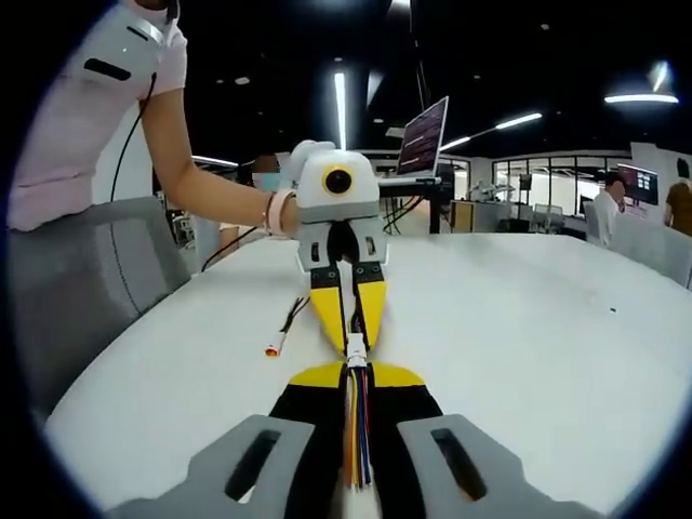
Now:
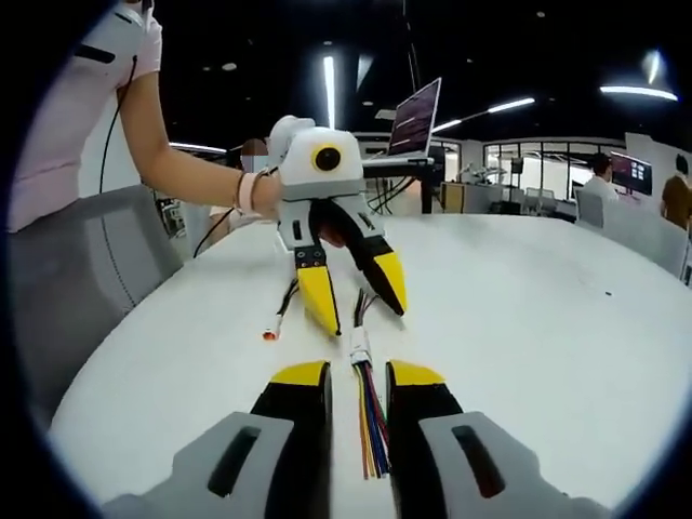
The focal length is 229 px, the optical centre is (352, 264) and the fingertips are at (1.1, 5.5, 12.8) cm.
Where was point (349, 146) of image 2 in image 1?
[361, 168]
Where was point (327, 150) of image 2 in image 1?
[337, 173]
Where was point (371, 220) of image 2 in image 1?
[374, 240]
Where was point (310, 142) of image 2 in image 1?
[322, 164]
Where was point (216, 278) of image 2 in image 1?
[224, 292]
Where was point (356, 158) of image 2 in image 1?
[368, 180]
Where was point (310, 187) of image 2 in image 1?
[324, 210]
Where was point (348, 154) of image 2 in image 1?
[359, 176]
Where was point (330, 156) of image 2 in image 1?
[341, 178]
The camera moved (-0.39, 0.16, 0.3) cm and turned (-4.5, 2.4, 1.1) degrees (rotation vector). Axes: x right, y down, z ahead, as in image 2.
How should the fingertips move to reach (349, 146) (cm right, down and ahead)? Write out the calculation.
Match in image 1: (361, 168)
Lens distortion: small
Without the rotation = (361, 168) rotated by (4.5, -2.4, -1.1) degrees = (349, 146)
Disparity in x = 349 - 349 = 0 px, too small to triangulate
Depth ~ 18.7 cm
Right of the camera ~ -0.3 cm
Down from the camera ~ -10.6 cm
From the fingertips = (right, down, depth) - fingertips = (-0.3, -10.6, 18.7) - (1.1, 5.5, 12.8) = (-1.4, -16.1, 5.9) cm
If I closed now, would that point be between the fingertips? no
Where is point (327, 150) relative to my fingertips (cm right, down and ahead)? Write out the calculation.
Match in image 1: (337, 173)
Lens distortion: small
Without the rotation = (337, 173) rotated by (4.5, -2.4, -1.1) degrees = (325, 151)
Disparity in x = 325 - 327 = -2 px, too small to triangulate
Depth ~ 18.0 cm
Right of the camera ~ -2.2 cm
Down from the camera ~ -9.8 cm
From the fingertips = (right, down, depth) - fingertips = (-2.2, -9.8, 18.0) - (1.1, 5.5, 12.8) = (-3.3, -15.3, 5.2) cm
If I closed now, would that point be between the fingertips? no
